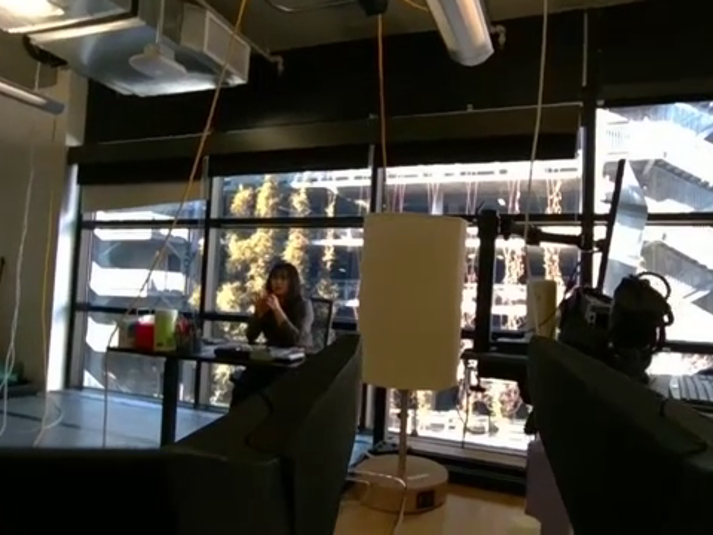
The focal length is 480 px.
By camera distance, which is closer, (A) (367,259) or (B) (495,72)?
(A) (367,259)

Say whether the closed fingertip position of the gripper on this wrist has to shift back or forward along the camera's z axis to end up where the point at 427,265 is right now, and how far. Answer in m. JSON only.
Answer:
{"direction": "forward", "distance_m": 0.558}

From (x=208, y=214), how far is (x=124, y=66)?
1.271 metres

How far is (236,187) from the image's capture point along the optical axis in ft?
13.808

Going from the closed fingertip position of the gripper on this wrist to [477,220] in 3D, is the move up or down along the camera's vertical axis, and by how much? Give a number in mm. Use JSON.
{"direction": "up", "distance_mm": 154}

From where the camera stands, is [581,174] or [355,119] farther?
[355,119]

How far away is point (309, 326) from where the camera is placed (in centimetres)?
315.4

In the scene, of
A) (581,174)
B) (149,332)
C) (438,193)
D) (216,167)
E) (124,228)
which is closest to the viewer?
(149,332)

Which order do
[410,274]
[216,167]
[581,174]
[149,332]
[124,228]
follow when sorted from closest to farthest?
[410,274]
[149,332]
[581,174]
[216,167]
[124,228]

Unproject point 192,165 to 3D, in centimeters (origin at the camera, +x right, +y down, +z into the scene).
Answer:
(-142.5, -89.1, 435.3)

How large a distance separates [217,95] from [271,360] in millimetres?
2665

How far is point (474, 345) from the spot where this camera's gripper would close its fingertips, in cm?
124.5

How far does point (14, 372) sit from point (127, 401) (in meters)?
0.973

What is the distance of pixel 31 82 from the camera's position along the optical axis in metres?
4.219

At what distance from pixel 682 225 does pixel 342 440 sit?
3.529 metres

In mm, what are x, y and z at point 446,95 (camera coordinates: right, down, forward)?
(642, -1218, 3372)

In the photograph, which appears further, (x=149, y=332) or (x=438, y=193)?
(x=438, y=193)

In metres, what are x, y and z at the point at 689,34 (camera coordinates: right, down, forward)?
(2.077, -1.452, 2.804)

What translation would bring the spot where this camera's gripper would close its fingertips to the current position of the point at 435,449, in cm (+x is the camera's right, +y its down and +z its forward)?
(12.5, 30.9, 74.8)

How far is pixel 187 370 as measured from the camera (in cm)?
415.7

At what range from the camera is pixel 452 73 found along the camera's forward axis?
336.5 centimetres

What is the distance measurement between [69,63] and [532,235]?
3.882 metres

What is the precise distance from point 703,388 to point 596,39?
9.124 ft

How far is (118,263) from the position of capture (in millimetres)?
4613

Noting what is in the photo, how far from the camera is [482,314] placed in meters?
1.312

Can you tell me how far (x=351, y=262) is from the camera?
3745mm

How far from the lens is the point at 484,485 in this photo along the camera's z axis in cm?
72.9
